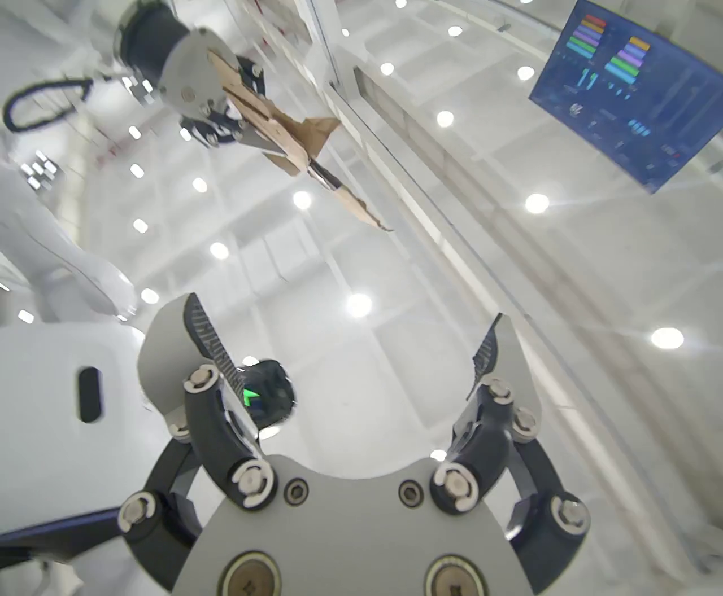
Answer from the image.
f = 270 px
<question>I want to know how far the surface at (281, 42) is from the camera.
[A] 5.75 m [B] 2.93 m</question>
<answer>A</answer>
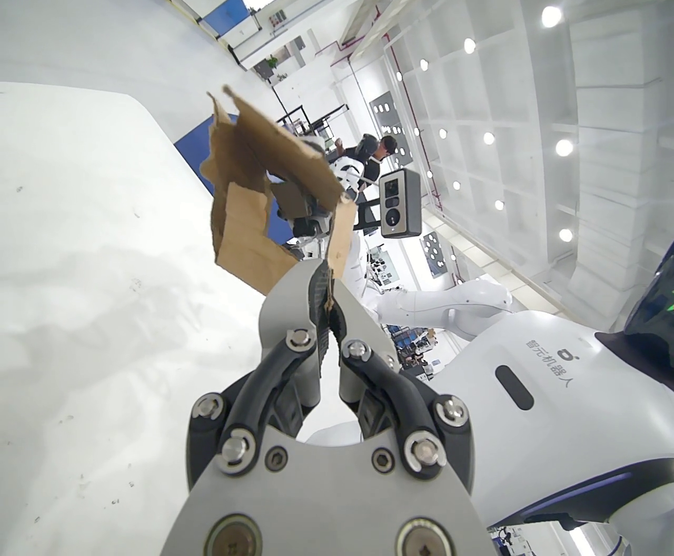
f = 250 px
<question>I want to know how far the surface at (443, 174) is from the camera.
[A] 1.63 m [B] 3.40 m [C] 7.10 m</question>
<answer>C</answer>
